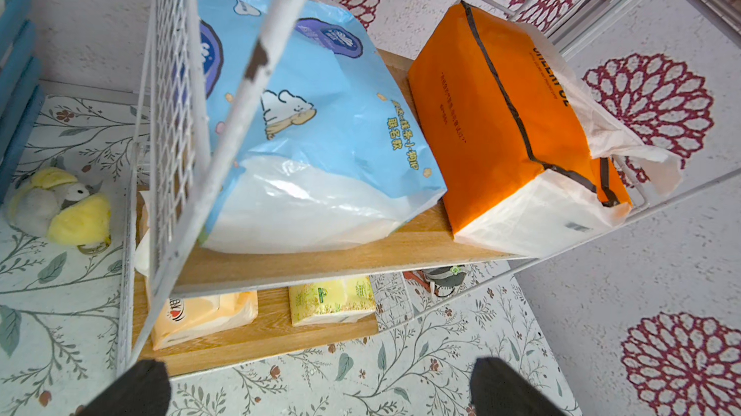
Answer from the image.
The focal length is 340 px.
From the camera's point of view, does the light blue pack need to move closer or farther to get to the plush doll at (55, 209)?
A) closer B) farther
B
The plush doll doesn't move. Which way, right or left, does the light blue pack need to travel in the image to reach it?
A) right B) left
B
